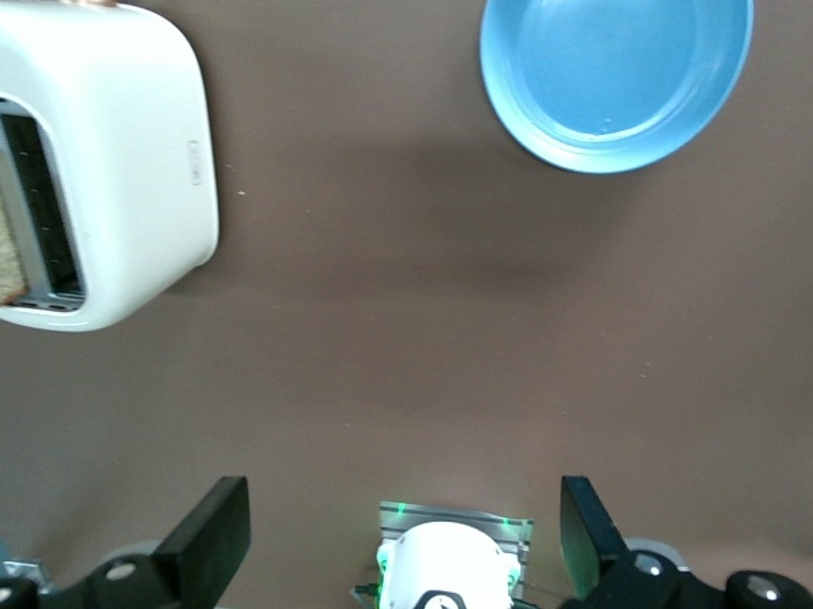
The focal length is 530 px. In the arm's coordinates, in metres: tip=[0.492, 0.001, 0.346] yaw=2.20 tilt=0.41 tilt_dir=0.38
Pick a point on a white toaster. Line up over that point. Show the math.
White toaster: at (109, 160)
Where the gripper would land: (468, 175)
Gap right in the picture ≈ -0.231 m
Gap up in the picture ≈ 0.050 m
Picture right, in the arm's axes = (cos(yaw), sin(yaw)) = (cos(2.20), sin(2.20)) = (-0.589, 0.808)
Picture up, in the arm's axes = (-sin(yaw), cos(yaw)) = (-0.808, -0.589)
Move = gap right · picture right + gap up · picture up = -0.231 · (-0.589, 0.808) + 0.050 · (-0.808, -0.589) = (0.096, -0.216) m
Target = tip + move = (0.492, 0.001) + (0.096, -0.216) = (0.588, -0.215) m
Distance to move = √(0.096² + (-0.216)²) = 0.236 m
Already lined up (within 0.02 m)? 0.236 ≥ 0.02, so no
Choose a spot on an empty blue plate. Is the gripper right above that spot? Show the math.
Empty blue plate: at (613, 57)
Where the gripper would land: (468, 175)
Gap right in the picture ≈ 0.116 m
Gap up in the picture ≈ 0.098 m
Picture right, in the arm's axes = (cos(yaw), sin(yaw)) = (cos(2.20), sin(2.20)) = (-0.589, 0.808)
Picture up, in the arm's axes = (-sin(yaw), cos(yaw)) = (-0.808, -0.589)
Move = gap right · picture right + gap up · picture up = 0.116 · (-0.589, 0.808) + 0.098 · (-0.808, -0.589) = (-0.148, 0.036) m
Target = tip + move = (0.492, 0.001) + (-0.148, 0.036) = (0.344, 0.037) m
Distance to move = √((-0.148)² + 0.036²) = 0.152 m
Lined up (within 0.02 m)? 0.152 ≥ 0.02, so no
